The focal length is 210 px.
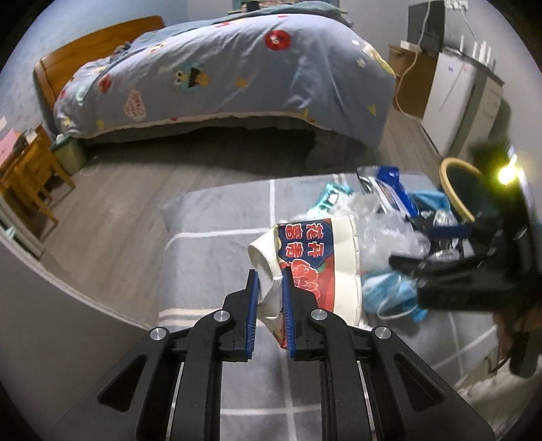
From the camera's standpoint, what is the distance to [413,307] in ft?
0.606

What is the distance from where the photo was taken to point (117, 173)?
2.676 ft

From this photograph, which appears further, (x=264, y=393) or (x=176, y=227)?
(x=176, y=227)

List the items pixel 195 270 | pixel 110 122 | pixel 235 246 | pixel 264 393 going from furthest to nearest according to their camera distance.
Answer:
pixel 110 122
pixel 235 246
pixel 195 270
pixel 264 393

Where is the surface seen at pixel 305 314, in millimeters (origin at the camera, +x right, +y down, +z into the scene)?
(14, 36, 78)

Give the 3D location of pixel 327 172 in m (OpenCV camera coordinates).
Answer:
(0.197, -0.181, 0.701)

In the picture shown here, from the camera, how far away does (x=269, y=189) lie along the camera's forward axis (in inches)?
13.80

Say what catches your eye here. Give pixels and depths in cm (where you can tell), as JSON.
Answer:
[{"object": "blue patterned quilt", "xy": [237, 68], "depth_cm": 49.8}, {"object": "green bin", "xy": [69, 154]}, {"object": "white cabinet", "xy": [451, 98]}, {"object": "grey rug", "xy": [217, 251], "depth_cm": 28.7}, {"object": "wooden stool", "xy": [27, 176]}]

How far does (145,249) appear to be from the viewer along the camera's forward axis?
559 mm

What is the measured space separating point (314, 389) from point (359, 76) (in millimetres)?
655

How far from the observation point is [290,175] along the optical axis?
713 mm

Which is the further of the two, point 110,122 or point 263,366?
point 110,122

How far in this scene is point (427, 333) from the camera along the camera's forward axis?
19.1 centimetres

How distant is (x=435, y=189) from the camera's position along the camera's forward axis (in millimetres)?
338

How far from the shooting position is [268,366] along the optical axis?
19.5 cm

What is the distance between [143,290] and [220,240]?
0.377m

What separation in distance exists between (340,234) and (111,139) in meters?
1.336

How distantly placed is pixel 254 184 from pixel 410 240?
10.32 inches
